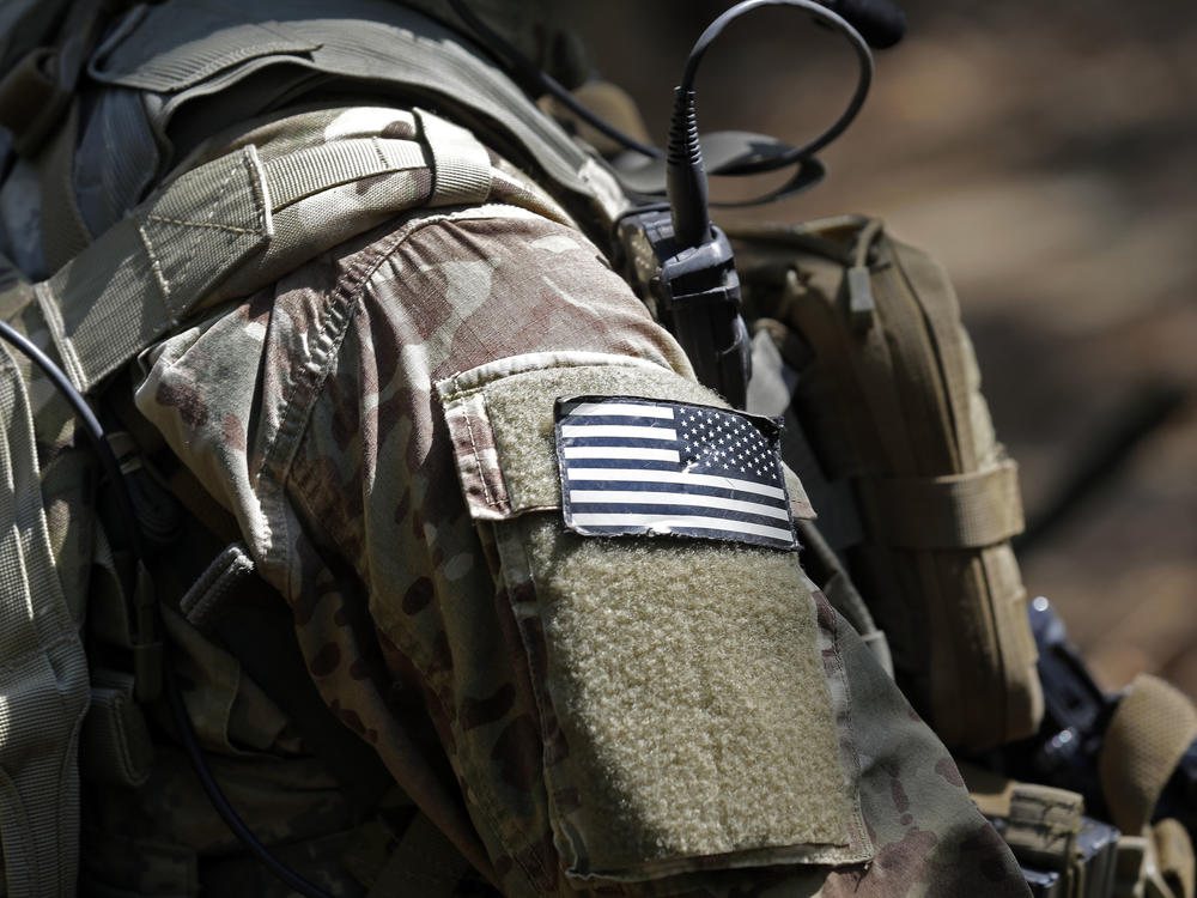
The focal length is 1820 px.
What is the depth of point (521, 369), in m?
0.635
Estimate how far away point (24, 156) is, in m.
0.790
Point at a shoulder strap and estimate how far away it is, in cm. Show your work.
Location: (243, 234)
Edges: (46, 320), (469, 137)
Size in the image = √((469 − 46)² + (320 − 137)²) = 461 px
True size ≈ 17.6 cm
Distance from the camera = focal length × true size / size in the image = 1820 × 17.6 / 461 = 69.5 cm
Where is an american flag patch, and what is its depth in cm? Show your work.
Location: (672, 471)
Edges: (557, 447), (789, 499)
Size in the image = √((789 − 557)² + (499 − 447)²) = 238 px
True size ≈ 8.2 cm
Distance from the camera = focal length × true size / size in the image = 1820 × 8.2 / 238 = 62.7 cm
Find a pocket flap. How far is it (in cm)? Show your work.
Location: (527, 424)
Edges: (451, 435), (724, 402)
Size in the image = √((724 − 451)² + (435 − 402)²) = 275 px
True size ≈ 9.5 cm
Distance from the camera = focal length × true size / size in the image = 1820 × 9.5 / 275 = 62.9 cm
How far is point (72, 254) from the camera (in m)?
0.749
